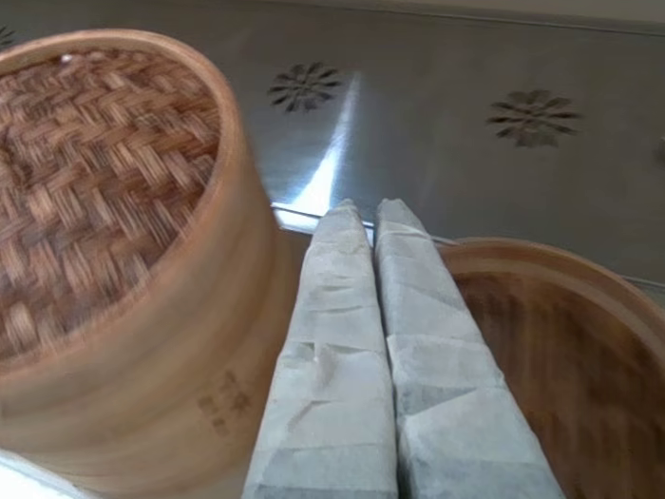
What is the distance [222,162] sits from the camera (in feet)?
1.182

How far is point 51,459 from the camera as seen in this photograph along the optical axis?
15.95 inches

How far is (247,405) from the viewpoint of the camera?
0.449m

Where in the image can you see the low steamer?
(591, 386)

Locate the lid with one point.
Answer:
(21, 197)

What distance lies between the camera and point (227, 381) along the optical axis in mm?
422

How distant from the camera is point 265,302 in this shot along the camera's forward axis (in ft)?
1.403

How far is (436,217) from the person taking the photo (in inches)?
23.86

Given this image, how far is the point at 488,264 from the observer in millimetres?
510
